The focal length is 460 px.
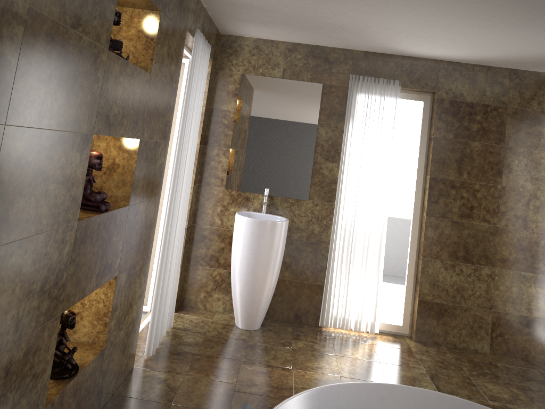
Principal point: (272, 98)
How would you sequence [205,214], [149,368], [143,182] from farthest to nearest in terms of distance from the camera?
1. [205,214]
2. [149,368]
3. [143,182]

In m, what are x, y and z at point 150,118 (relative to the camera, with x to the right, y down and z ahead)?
(-0.69, 0.11, 2.62)

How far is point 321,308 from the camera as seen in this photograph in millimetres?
3993

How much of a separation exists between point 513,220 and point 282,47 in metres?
2.57

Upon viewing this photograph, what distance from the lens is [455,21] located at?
314 centimetres

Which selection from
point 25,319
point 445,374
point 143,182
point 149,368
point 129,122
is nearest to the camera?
point 25,319

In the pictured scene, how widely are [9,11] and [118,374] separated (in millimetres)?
2264

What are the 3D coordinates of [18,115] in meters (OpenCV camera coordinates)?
(-0.76, 0.05, 1.38)

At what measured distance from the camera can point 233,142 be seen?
4.24 m

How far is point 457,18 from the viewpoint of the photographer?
3.08m

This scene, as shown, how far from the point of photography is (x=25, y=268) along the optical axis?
152cm

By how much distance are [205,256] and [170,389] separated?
4.80 feet

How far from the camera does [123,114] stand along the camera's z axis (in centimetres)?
220

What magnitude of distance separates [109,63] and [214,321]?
2744 millimetres

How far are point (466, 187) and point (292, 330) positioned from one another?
6.43ft

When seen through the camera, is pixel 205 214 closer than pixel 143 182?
No

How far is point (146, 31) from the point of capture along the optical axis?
256 centimetres

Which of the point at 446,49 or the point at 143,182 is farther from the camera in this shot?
the point at 446,49

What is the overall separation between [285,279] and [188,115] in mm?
1819

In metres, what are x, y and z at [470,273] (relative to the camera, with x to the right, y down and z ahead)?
(1.73, 1.53, 4.02)

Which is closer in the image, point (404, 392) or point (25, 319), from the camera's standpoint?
point (25, 319)

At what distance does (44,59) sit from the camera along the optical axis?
148cm

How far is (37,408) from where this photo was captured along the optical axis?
5.66 ft
